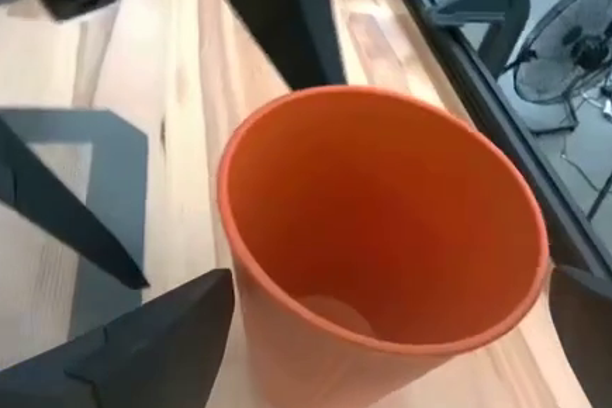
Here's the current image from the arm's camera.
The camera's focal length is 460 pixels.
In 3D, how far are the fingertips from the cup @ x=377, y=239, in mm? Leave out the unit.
54
